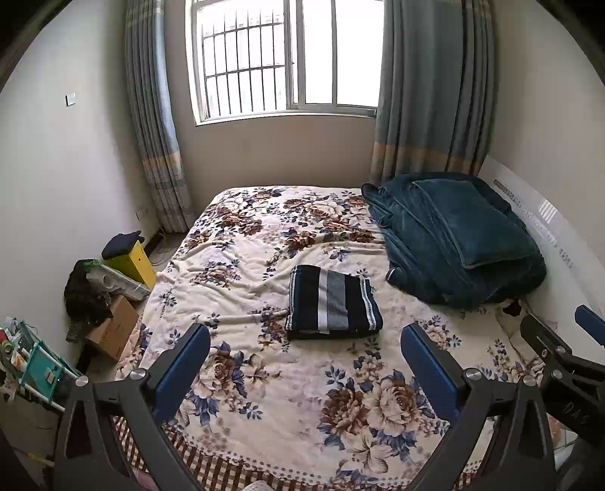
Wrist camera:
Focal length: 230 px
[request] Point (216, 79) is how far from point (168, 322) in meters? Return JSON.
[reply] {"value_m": 1.95}
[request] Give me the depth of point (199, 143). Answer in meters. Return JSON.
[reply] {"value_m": 1.69}
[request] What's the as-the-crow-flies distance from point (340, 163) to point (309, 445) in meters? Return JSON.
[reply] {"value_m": 1.82}
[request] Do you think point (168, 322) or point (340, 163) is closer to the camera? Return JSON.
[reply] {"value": "point (168, 322)"}
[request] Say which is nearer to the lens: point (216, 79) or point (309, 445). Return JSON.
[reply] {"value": "point (309, 445)"}
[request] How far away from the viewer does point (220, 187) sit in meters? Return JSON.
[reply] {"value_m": 1.97}
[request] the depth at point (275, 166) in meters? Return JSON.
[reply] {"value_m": 1.83}
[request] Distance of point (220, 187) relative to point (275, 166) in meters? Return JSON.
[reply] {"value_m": 0.57}
